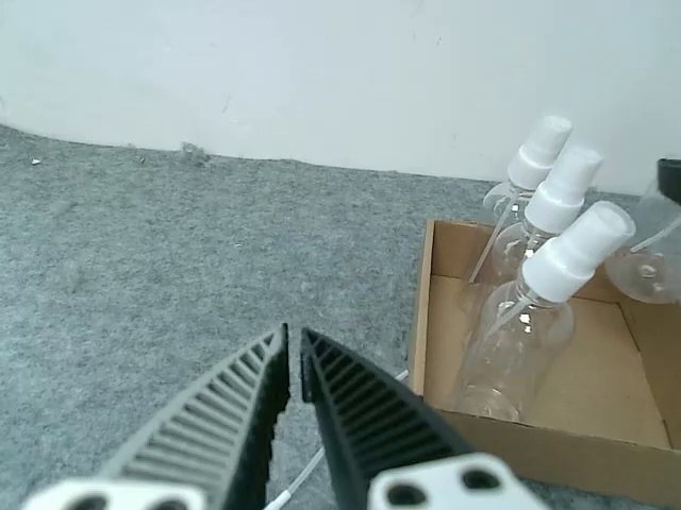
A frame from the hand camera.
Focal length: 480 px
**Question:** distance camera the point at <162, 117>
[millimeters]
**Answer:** The depth of the point at <162, 117> is 519 mm.

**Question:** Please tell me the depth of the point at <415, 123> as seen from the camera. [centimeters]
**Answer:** Along the camera's viewing axis, the point at <415, 123> is 48.2 cm out.

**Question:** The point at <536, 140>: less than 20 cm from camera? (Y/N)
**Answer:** N

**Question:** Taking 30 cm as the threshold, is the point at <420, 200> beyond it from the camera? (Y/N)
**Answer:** Y

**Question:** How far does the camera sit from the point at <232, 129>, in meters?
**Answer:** Seen from the camera, the point at <232, 129> lies at a depth of 0.514 m.

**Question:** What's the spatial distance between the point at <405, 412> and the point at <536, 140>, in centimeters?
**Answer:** The real-world distance between the point at <405, 412> and the point at <536, 140> is approximately 21.4 cm.

